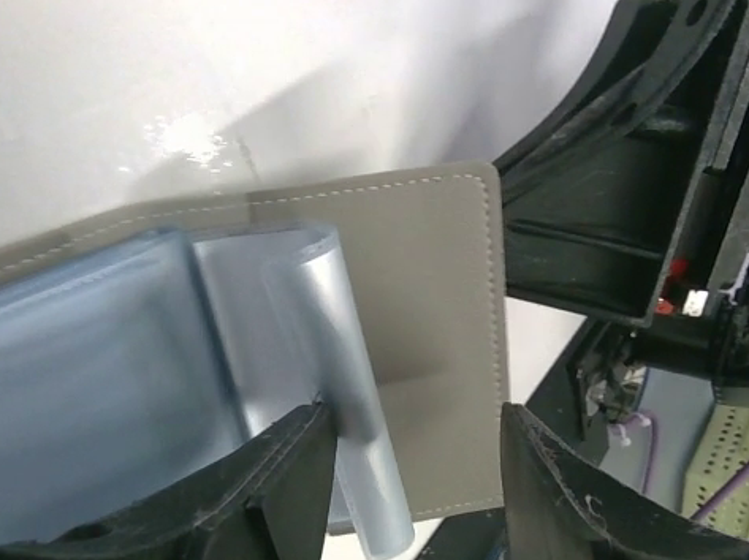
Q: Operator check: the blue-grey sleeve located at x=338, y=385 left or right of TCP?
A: left
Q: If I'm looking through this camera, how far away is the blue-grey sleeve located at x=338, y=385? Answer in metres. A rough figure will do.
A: approximately 0.14 m
